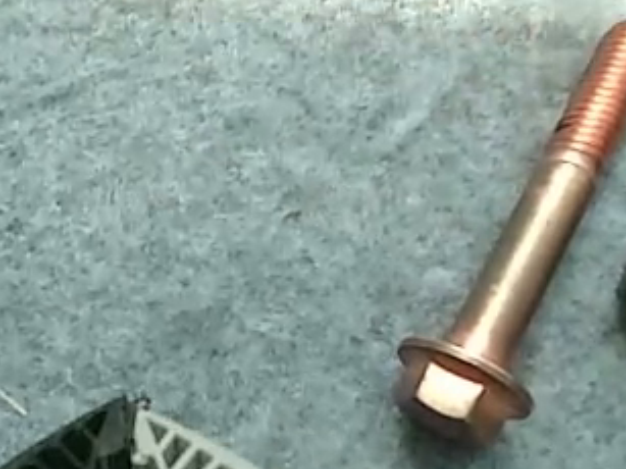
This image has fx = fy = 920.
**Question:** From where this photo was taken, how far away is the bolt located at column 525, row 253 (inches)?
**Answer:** Around 5.7in.

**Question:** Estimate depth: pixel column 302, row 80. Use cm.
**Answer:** Looks like 15.9cm.

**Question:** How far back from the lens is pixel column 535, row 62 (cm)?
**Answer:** The depth is 16.5cm.

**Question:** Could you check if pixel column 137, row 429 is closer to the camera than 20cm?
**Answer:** yes

